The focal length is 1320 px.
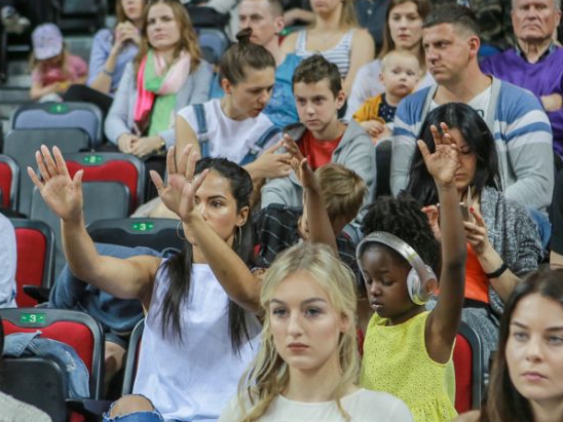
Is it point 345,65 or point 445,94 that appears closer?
point 445,94

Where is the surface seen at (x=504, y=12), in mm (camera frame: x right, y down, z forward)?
(1095, -973, 6513)

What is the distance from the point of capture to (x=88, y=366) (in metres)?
3.92

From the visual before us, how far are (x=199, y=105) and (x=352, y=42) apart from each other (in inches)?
43.6

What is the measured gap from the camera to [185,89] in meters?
6.28

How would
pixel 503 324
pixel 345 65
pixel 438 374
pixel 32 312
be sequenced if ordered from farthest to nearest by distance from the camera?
pixel 345 65
pixel 32 312
pixel 438 374
pixel 503 324

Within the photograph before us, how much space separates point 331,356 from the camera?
2.77 m

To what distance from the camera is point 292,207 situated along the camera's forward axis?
462 cm

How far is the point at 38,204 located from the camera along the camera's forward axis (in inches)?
229

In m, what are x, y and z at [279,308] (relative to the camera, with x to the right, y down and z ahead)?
(0.00, 0.21, 2.78)

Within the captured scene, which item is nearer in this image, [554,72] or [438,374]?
[438,374]

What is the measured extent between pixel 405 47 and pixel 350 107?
39 centimetres

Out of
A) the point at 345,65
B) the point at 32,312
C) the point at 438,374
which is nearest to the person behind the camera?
the point at 438,374

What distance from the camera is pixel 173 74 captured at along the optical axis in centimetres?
626

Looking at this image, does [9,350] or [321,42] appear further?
[321,42]

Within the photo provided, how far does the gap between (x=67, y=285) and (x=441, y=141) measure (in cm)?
154

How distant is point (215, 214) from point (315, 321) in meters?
0.99

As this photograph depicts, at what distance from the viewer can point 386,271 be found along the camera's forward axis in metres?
3.26

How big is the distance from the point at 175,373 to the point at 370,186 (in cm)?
157

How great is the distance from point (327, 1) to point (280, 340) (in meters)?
3.86

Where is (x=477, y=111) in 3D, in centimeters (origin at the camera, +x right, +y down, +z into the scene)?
(66, -34, 447)

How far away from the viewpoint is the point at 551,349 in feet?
8.16

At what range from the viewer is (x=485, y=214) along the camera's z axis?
162 inches
